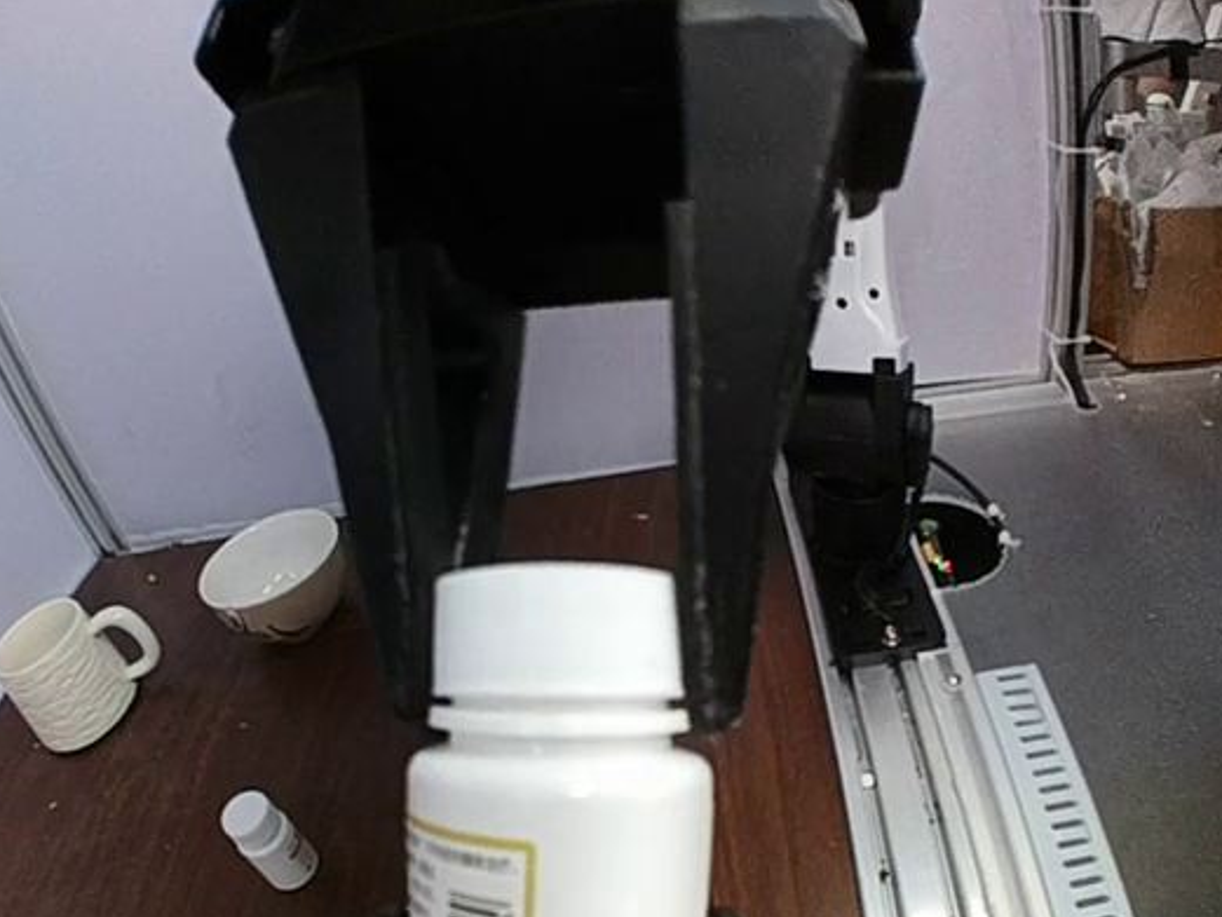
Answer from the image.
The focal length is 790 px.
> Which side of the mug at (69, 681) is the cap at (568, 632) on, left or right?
right
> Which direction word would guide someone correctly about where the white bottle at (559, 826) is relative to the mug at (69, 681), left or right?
right
